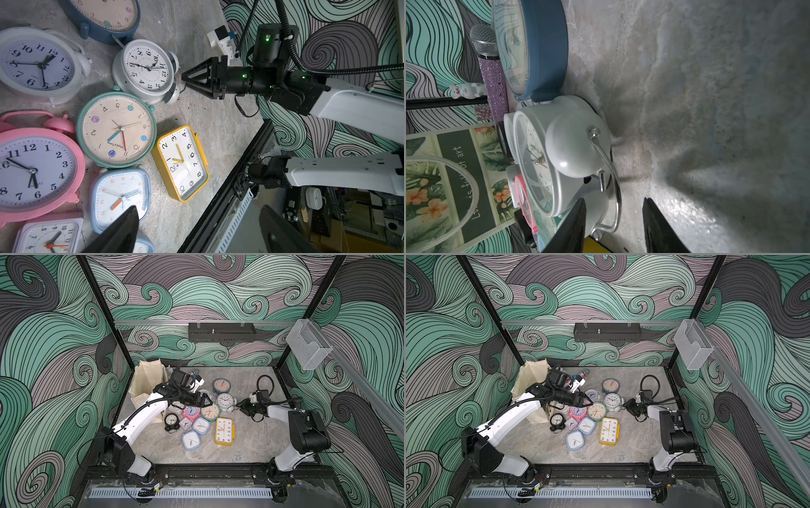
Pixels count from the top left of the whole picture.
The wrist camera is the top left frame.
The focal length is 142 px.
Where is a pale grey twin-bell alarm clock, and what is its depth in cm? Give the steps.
Location: (144, 69)
Edges: (136, 96), (161, 47)
Span in the image = sqrt((161 - 136)^2 + (96 - 47)^2) = 55 px
True span ≈ 11.2 cm
Distance from the camera = focal length * true span / span in the image = 142 * 11.2 / 55 = 28.9 cm
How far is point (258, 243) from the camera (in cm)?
51.4
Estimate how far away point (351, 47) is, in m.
0.439
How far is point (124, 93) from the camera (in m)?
0.260
